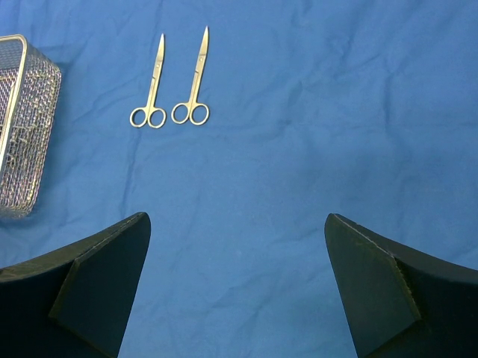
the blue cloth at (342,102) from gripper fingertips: 0.232 meters
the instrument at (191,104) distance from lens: 0.372 meters
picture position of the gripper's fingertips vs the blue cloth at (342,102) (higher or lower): lower
